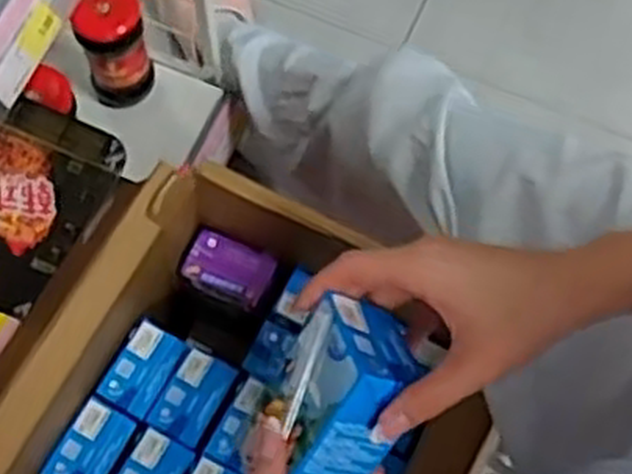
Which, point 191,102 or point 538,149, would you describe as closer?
point 538,149

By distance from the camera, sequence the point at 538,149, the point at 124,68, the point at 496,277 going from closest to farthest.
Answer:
1. the point at 496,277
2. the point at 538,149
3. the point at 124,68

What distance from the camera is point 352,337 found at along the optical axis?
455 mm

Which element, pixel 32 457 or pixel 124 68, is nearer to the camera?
pixel 32 457

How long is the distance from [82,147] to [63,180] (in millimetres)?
31

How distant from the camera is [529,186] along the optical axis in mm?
574

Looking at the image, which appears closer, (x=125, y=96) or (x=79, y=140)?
(x=79, y=140)

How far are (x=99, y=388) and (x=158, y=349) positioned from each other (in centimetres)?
4.9

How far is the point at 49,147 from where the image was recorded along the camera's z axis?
764 mm

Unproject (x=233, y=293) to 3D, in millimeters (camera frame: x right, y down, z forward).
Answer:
(-60, 41, 691)

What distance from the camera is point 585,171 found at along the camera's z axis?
560 mm

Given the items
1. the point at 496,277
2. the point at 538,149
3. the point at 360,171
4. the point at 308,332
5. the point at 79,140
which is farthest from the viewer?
the point at 79,140

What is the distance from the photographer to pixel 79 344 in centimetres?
63.2

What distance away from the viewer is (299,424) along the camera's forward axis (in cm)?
46.2

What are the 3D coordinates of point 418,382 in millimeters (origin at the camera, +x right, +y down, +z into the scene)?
(47, 67, 436)

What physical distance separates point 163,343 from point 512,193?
0.268 metres

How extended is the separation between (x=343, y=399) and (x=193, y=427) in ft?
0.797

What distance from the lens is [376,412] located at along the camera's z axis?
0.441 metres

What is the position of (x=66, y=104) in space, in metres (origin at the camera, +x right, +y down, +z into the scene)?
(-0.222, -0.118, 0.833)

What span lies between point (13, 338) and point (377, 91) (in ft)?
1.069

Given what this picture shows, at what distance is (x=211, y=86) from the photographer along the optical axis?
988mm

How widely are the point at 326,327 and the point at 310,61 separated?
1.503 feet

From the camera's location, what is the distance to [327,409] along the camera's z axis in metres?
0.444
